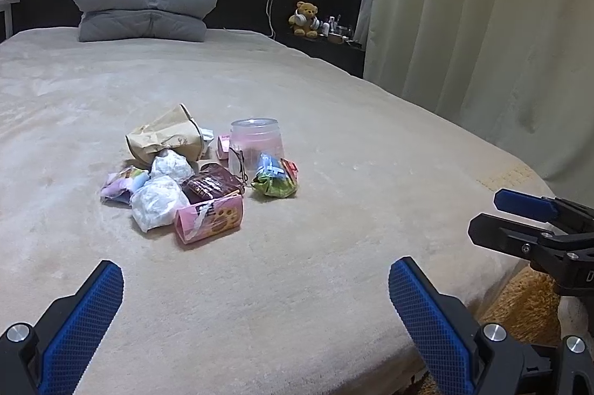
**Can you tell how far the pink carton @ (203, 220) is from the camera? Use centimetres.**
Roughly 28.9 centimetres

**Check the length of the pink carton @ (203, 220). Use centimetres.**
Roughly 6.6 centimetres

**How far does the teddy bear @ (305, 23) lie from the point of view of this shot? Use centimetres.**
Roughly 207.5 centimetres

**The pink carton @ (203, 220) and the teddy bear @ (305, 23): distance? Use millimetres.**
Roughly 2104 millimetres

